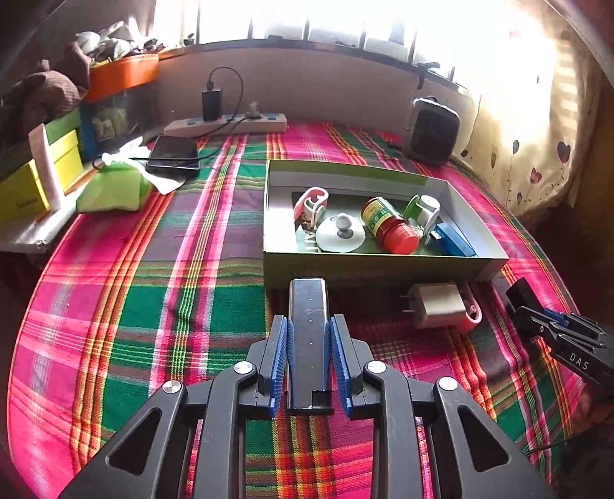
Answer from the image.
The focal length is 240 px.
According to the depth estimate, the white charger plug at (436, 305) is 14.9 cm from the camera.
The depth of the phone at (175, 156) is 27.0 cm.
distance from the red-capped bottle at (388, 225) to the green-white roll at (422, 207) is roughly 6.7 cm
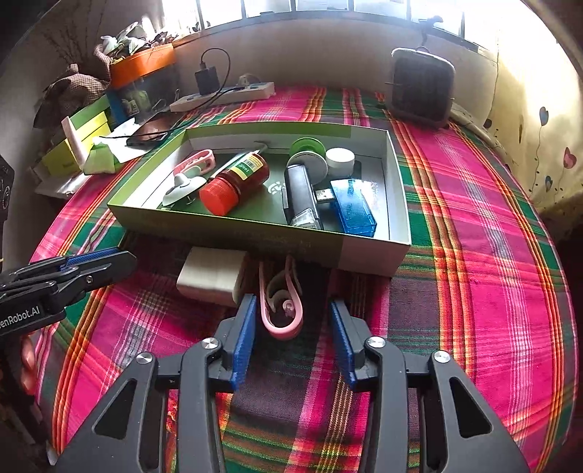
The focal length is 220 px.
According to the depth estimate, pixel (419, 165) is 21.3 cm from the camera.
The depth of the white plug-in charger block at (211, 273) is 12.4 cm.
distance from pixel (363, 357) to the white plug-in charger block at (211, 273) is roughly 9.2 cm
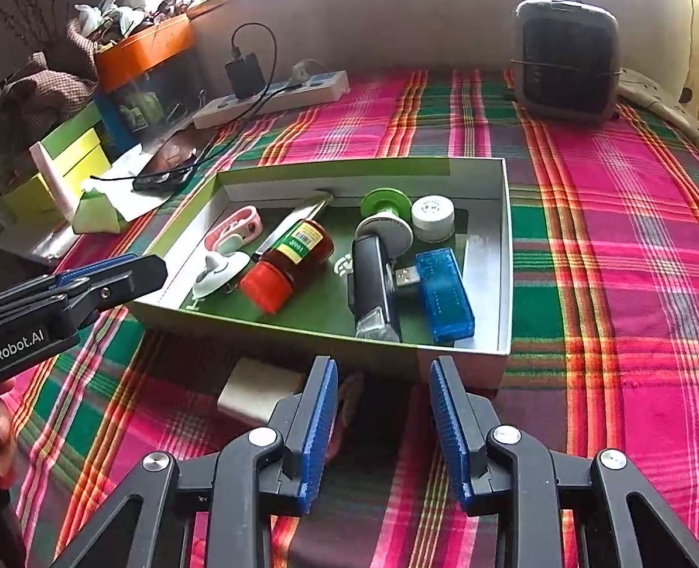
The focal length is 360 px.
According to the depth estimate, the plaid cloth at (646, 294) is 16.1 cm from the camera.
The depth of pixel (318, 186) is 27.9 cm.
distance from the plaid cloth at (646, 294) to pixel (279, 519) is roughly 23.4 cm
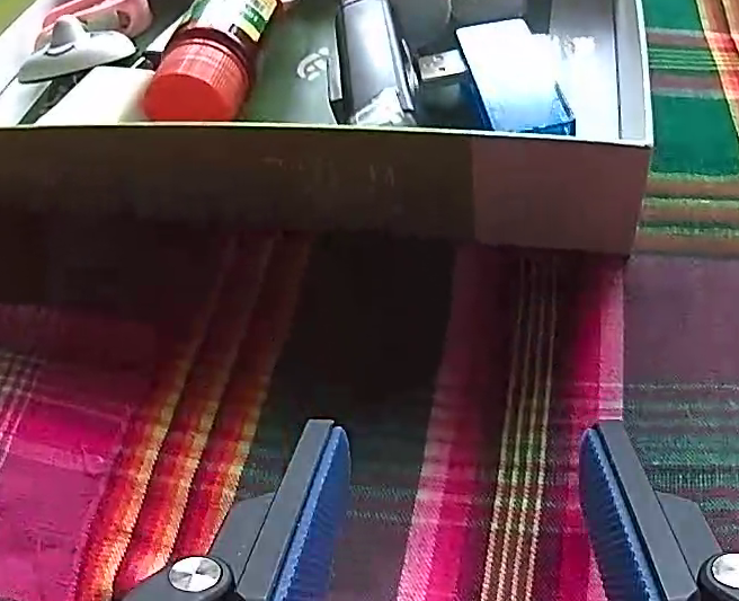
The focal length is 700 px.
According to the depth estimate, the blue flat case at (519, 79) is 17.6 cm from the camera.
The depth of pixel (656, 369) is 14.0 cm.
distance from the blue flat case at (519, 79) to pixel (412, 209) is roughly 5.1 cm
